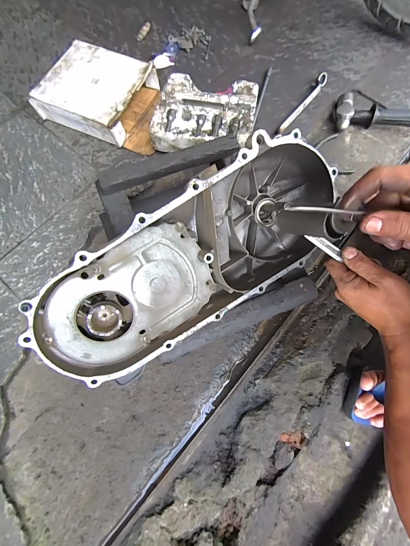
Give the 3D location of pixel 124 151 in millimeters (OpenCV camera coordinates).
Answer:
(-190, -285, 573)

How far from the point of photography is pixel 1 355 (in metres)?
0.440

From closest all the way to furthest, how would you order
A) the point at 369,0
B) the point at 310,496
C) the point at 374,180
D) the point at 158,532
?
the point at 374,180 → the point at 158,532 → the point at 310,496 → the point at 369,0

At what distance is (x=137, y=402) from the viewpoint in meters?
0.432

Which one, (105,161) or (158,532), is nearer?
(158,532)

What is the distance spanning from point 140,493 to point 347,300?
0.444 meters

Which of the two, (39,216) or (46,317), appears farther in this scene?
(39,216)

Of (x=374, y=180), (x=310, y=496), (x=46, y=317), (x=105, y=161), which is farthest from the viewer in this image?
(x=105, y=161)

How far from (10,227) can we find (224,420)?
1.911 feet

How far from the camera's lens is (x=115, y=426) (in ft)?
1.376

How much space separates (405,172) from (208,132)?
1.463 feet

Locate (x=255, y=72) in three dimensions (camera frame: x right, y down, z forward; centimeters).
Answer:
(13.3, -53.0, 64.3)

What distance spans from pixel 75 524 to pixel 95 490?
0.163 ft

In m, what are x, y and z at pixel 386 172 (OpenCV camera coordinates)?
(0.151, -0.084, 0.203)

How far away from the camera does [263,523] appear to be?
0.448m

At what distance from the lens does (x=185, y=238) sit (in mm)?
289

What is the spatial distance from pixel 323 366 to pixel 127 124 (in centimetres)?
69.3

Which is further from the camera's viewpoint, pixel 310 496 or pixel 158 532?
pixel 310 496

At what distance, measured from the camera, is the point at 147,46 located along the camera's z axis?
0.682m

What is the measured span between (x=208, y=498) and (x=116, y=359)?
1.056ft

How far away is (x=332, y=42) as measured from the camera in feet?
2.185

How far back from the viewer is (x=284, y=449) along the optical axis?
47.6cm

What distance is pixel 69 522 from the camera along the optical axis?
38.2 centimetres
